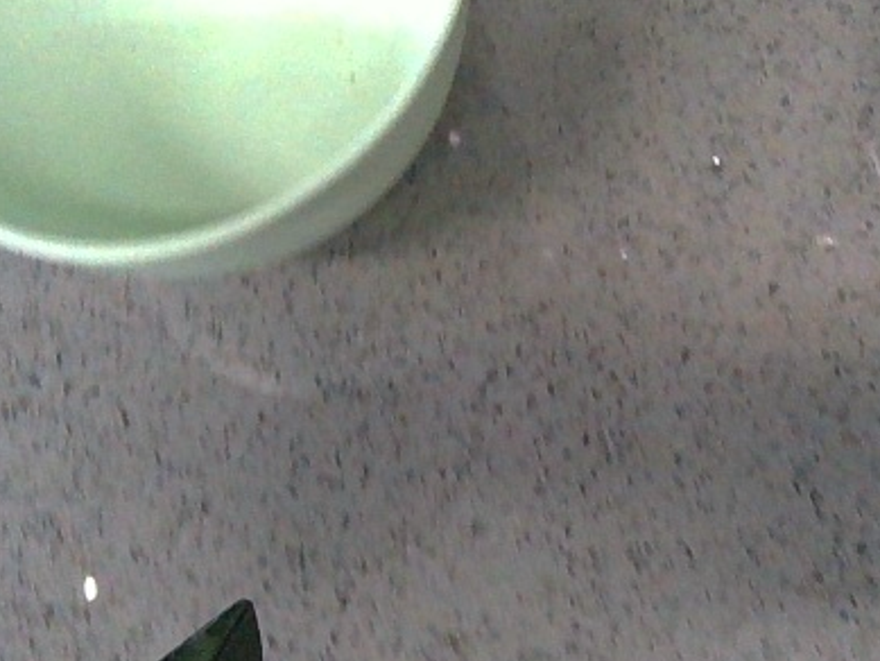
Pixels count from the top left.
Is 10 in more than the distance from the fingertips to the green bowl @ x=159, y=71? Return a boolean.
True

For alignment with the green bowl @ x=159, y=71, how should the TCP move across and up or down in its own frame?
Left 4.3 in; up 1.2 in

